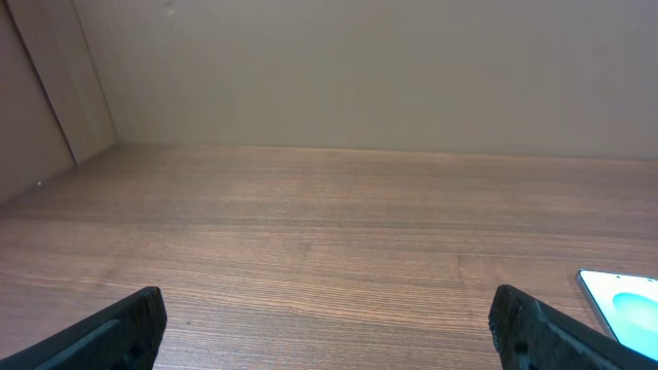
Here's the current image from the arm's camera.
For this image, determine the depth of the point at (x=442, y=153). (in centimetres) 61.5 centimeters
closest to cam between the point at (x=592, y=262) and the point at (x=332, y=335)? The point at (x=332, y=335)
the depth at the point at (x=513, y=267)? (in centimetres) 35.3 centimeters
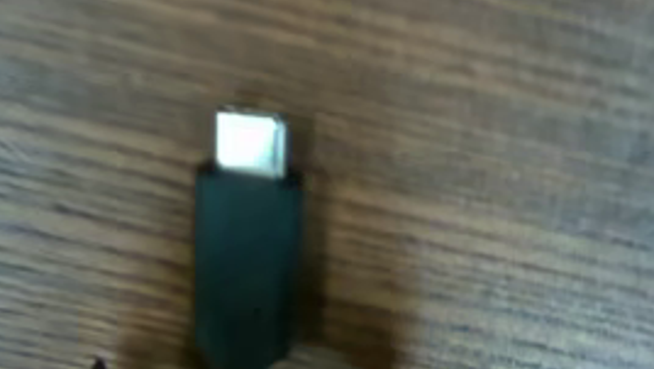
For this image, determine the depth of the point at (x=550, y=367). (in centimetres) 10.6 centimeters
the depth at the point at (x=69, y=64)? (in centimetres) 8.5 centimeters
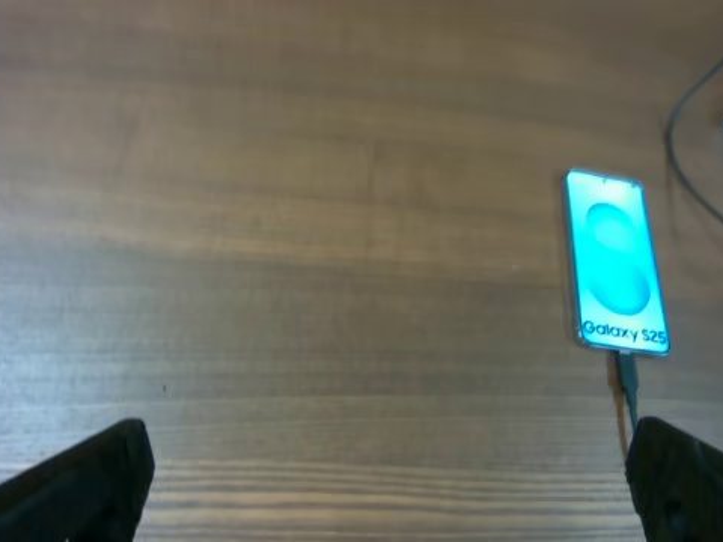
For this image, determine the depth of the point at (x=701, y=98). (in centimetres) 46.8 centimeters
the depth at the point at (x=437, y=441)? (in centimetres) 28.7 centimeters
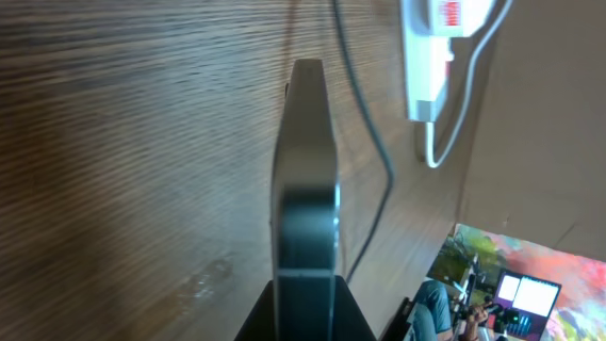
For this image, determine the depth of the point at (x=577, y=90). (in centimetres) 66.8 centimeters
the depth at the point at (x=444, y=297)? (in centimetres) 186.4 centimeters
